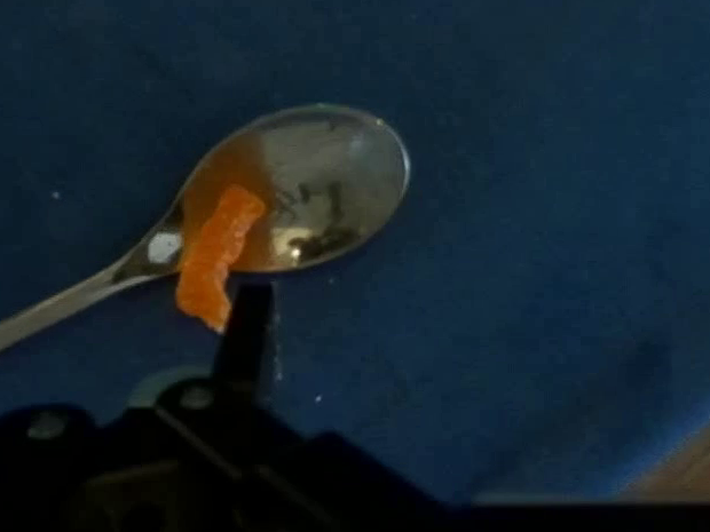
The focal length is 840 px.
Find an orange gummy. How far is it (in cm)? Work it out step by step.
Pixel: (212, 248)
Edge pixels: (194, 315), (239, 187)
Span in pixels = √((239 - 194)² + (315 - 187)²) = 136 px
Actual span ≈ 3.1 cm
Distance = focal length · actual span / span in pixels = 840 · 3.1 / 136 = 19.1 cm
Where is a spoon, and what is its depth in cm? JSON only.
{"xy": [314, 157], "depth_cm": 18.8}
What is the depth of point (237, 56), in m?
0.184
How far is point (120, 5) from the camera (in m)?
0.181
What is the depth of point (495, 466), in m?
0.209
